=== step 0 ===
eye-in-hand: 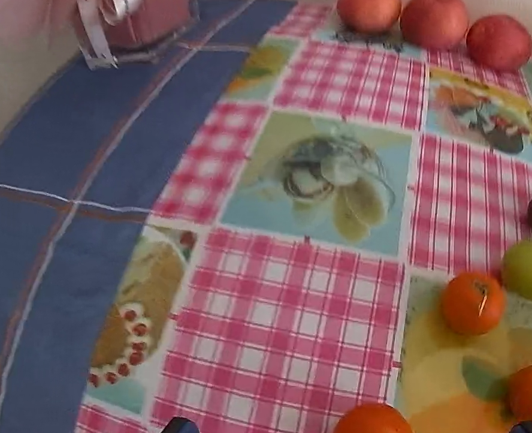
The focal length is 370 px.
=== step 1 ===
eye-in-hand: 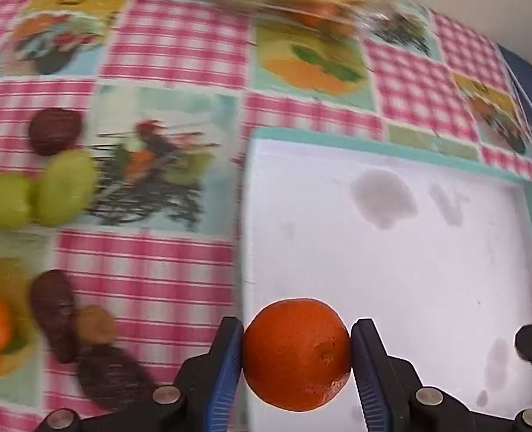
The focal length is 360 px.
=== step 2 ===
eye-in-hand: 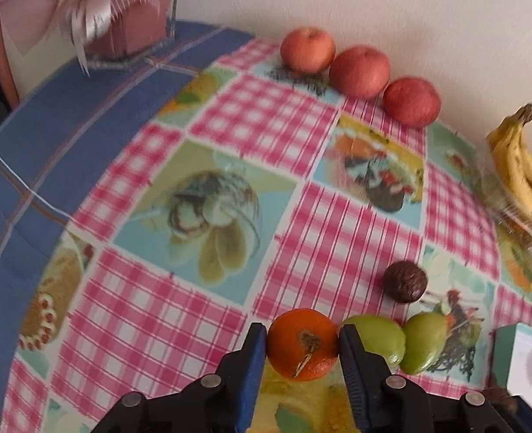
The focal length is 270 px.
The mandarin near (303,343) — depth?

0.107 m

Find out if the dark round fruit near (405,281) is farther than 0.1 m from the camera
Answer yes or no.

Yes

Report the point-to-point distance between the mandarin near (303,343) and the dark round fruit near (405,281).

0.114 m

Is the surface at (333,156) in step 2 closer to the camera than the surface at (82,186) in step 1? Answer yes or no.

No

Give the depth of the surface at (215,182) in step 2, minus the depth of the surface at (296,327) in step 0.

0.030 m

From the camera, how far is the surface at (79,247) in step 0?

0.245 m

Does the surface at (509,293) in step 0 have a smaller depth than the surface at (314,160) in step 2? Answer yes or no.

Yes

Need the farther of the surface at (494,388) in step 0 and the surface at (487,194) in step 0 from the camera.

The surface at (487,194) in step 0

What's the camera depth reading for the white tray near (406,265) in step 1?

0.265 m

